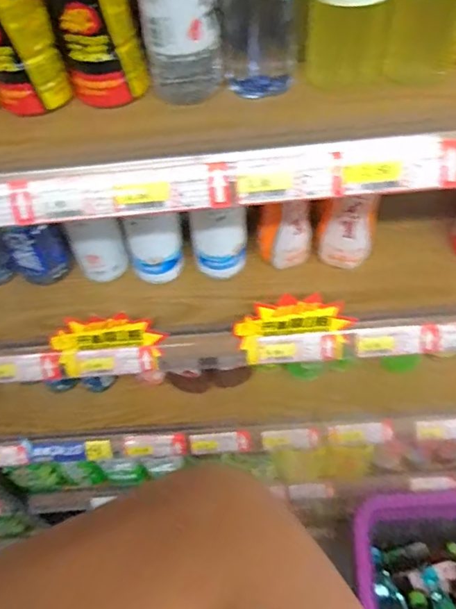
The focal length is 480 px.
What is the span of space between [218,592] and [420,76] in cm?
41.7

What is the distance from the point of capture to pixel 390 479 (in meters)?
1.081

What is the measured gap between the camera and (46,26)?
0.374 metres

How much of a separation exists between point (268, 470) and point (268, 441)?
219 millimetres

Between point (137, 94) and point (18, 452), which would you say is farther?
point (18, 452)

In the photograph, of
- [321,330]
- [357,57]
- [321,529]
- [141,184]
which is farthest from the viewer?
[321,529]

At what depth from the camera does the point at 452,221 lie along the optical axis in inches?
24.89

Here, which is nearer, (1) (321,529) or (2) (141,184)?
(2) (141,184)

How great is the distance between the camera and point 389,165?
38.0cm

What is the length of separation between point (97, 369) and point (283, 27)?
443mm

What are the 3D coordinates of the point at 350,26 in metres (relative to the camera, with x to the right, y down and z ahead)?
(0.108, -0.243, 0.395)

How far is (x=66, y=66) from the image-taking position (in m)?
0.408

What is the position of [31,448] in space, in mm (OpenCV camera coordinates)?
(-329, 231, 845)

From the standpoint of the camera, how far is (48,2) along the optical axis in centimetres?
35.8

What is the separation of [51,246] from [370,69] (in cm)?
42.9

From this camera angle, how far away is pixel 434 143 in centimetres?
37.7

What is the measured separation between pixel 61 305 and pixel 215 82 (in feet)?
1.296

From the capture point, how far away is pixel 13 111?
16.61 inches

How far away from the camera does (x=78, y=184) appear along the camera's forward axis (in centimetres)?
38.0

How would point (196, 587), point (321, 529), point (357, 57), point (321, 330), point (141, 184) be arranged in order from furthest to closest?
point (321, 529) → point (321, 330) → point (357, 57) → point (141, 184) → point (196, 587)

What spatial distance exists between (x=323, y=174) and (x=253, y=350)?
0.904 ft

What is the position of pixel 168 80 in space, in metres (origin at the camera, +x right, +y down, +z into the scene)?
(-0.056, -0.213, 0.428)

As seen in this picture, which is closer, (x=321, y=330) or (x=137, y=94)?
(x=137, y=94)
